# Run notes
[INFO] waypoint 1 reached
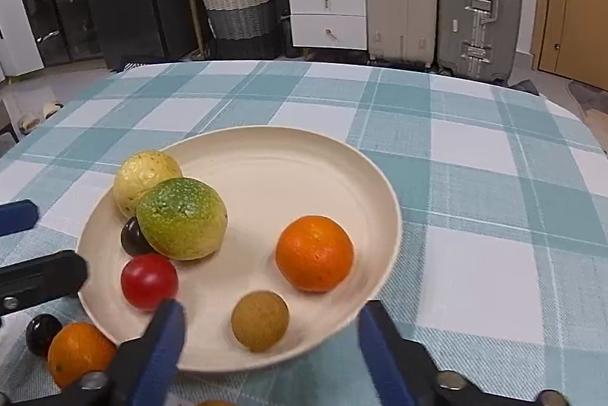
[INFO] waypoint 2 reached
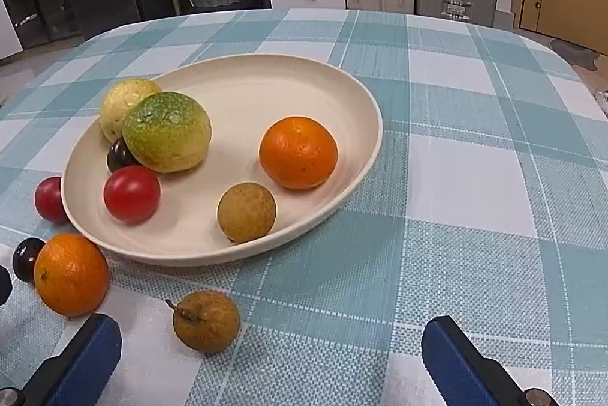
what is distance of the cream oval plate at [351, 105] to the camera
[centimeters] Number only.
22.8

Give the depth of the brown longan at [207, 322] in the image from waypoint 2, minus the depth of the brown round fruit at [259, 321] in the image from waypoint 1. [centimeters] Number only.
-2.8

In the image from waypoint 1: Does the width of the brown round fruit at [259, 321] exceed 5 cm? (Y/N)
N.

